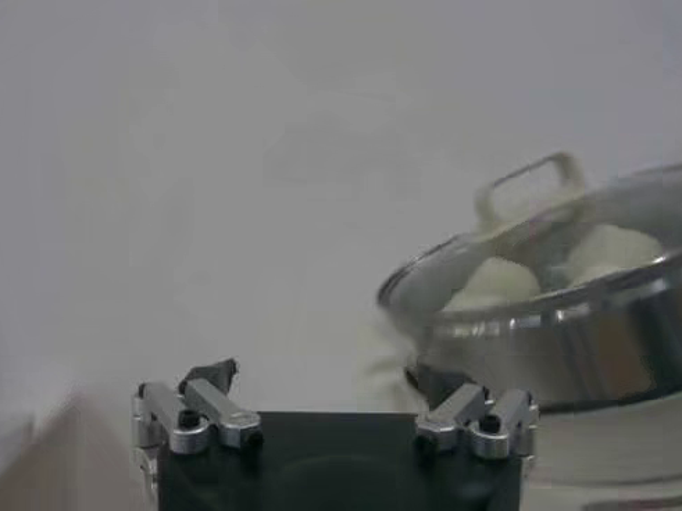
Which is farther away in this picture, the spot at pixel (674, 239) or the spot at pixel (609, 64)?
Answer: spot at pixel (609, 64)
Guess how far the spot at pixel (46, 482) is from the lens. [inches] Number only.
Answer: 25.3
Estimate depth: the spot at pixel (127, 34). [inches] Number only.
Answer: 24.2
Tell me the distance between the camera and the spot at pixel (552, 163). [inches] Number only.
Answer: 27.2
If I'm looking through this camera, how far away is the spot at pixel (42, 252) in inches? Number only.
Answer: 24.6
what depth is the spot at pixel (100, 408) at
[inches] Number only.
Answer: 25.5
